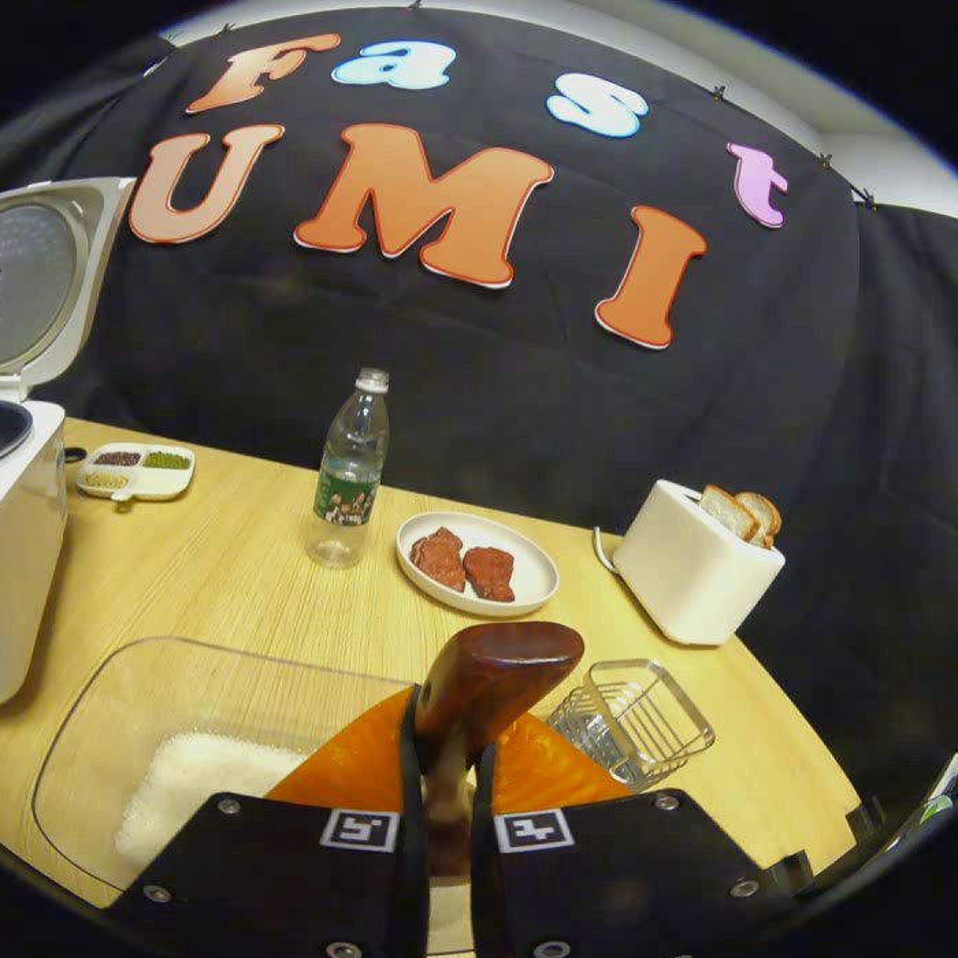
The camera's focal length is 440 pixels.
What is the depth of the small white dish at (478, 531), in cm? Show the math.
Actual span ≈ 20.4 cm
Edges: (397, 533), (552, 595)
Span in the image = √((552 − 397)² + (595 − 533)²) = 167 px
Depth = focal length × actual span ÷ span in the image = 440 × 20.4 ÷ 167 = 53.7 cm
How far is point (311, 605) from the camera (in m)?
0.392
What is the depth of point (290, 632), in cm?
35.0
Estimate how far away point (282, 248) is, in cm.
57.3
